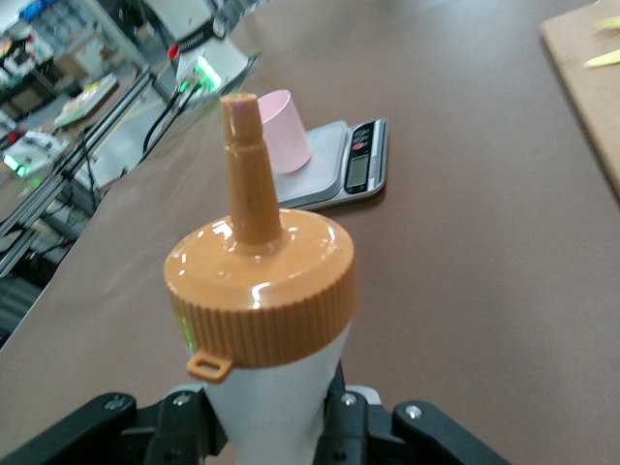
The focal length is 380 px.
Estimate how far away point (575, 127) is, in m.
0.375
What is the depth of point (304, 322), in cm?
7.8
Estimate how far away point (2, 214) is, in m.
1.278
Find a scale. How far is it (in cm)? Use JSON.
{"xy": [343, 171], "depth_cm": 46.6}
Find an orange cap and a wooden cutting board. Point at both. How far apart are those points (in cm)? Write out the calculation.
Orange cap: at (262, 280), depth ≈ 7.8 cm
Wooden cutting board: at (573, 39), depth ≈ 44.0 cm
Gap in the image plane ≈ 40.0 cm
Depth gap = 44.0 − 7.8 = 36.2 cm
Straight-line distance = √(gap in the image plane² + depth gap²) = √(40.0² + 36.2²) = 53.9 cm
